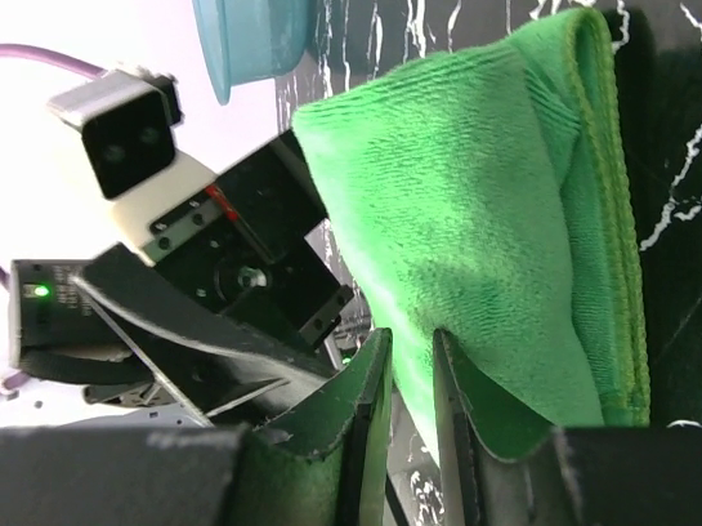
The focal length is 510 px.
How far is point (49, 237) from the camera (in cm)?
69.7
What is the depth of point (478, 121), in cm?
12.6
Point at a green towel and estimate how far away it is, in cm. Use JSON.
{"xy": [468, 169], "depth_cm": 12.8}
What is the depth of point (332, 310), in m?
0.275
